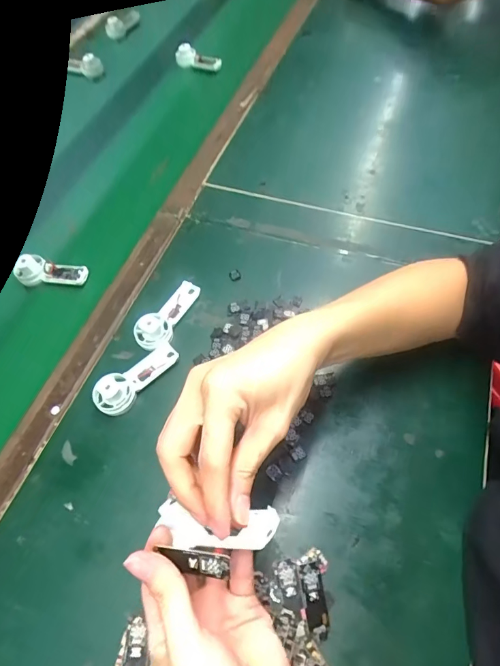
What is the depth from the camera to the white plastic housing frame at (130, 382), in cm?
41.1
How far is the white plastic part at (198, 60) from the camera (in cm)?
72.7
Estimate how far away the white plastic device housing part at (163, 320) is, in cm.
44.6
